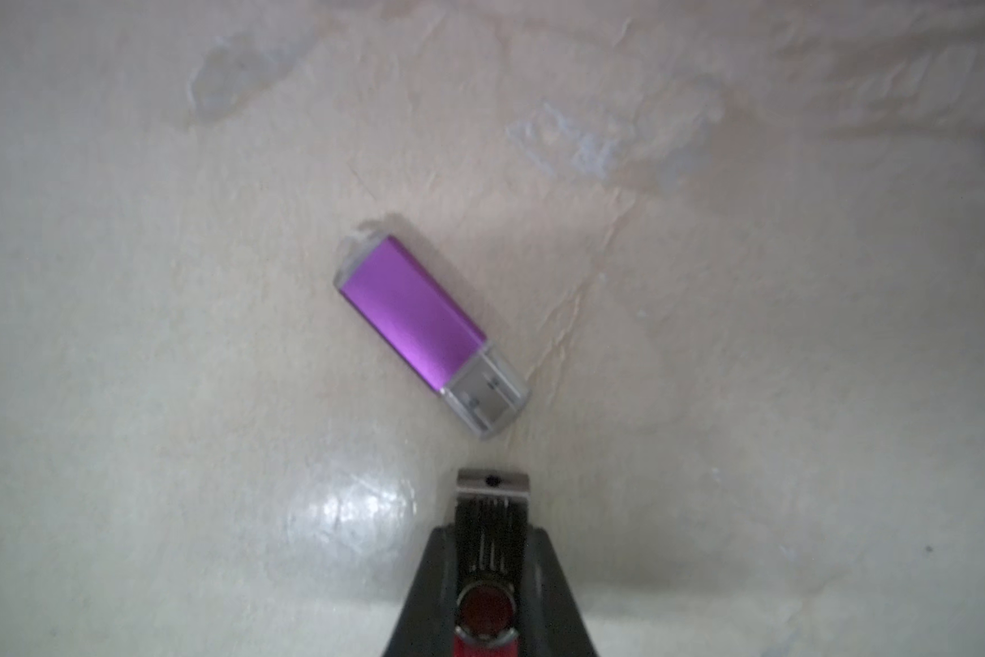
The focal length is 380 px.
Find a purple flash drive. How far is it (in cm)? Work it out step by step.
Location: (383, 281)
Endpoints: (404, 359), (459, 307)
Size in the image = sqrt((459 - 404)^2 + (359 - 307)^2) = 76 px
Physical size: about 1.7 cm
Depth = focal length * physical size / size in the image = 380 * 1.7 / 76 = 8.5 cm
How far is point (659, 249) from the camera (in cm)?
9.0
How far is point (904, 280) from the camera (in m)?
0.089
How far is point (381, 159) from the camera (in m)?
0.090
